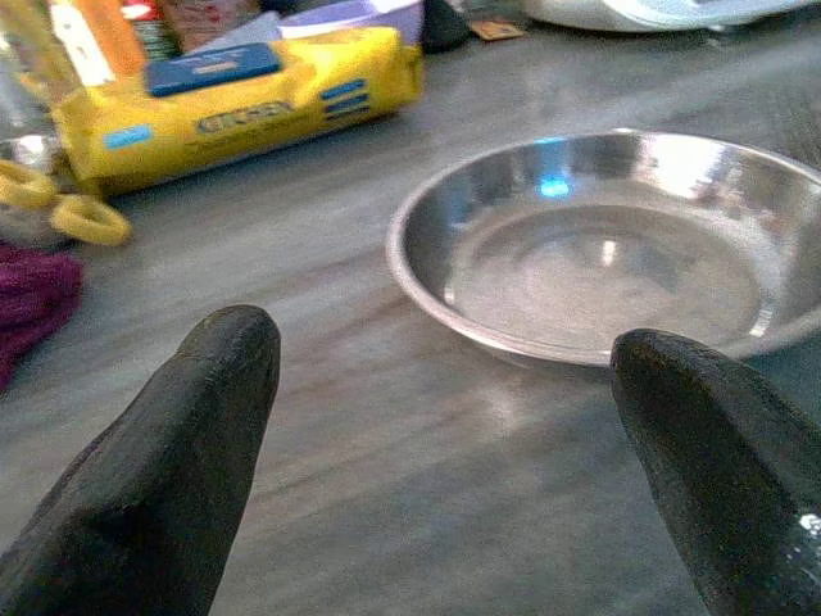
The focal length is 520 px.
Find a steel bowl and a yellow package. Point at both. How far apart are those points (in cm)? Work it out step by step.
Steel bowl: pixel (545, 247), depth: about 22.5 cm
Yellow package: pixel (130, 140), depth: about 32.4 cm
Offset across the image: about 24.6 cm
Depth offset = 32.4 - 22.5 = 9.9 cm
Distance = sqrt(offset across the image^2 + depth offset^2) = sqrt(24.6^2 + 9.9^2) = 26.5 cm
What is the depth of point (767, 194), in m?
0.201
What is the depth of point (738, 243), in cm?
20.2
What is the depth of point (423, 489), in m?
0.150
